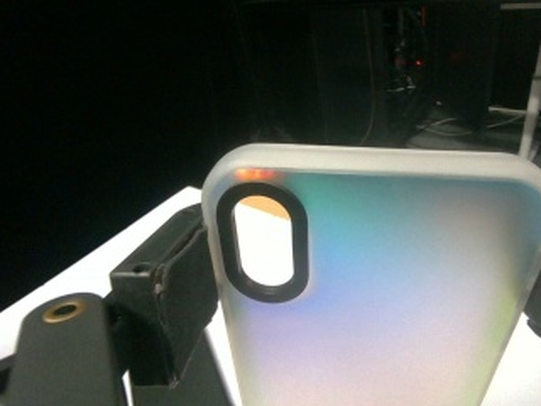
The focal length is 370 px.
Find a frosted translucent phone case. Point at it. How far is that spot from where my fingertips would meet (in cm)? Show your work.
Where the fingertips would meet: at (356, 223), depth ≈ 11.2 cm
Frosted translucent phone case: at (382, 286), depth ≈ 8.2 cm
Ahead = object depth - fingertip depth = 8.2 - 11.2 = -3.0 cm
Right of the fingertips ≈ 0.4 cm
Down from the fingertips ≈ 1.2 cm
Total distance = sqrt(ahead^2 + right^2 + down^2) = sqrt((-3.0)^2 + 0.4^2 + 1.2^2) = 3.3 cm
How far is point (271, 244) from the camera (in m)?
0.490
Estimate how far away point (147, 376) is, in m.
0.072
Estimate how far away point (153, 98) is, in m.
1.239
